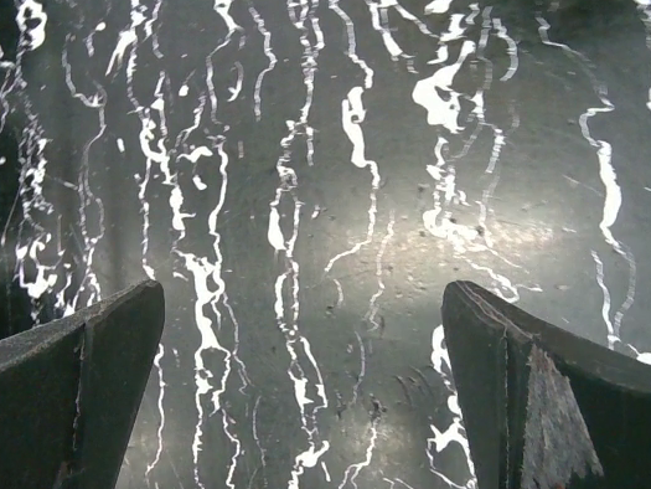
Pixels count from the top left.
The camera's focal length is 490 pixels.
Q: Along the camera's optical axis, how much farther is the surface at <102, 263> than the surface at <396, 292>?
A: 1.8 inches farther.
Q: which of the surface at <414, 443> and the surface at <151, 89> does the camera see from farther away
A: The surface at <151, 89> is the more distant one.
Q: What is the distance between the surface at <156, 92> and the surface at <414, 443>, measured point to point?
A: About 11.3 inches apart.
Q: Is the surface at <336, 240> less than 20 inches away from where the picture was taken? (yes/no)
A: yes
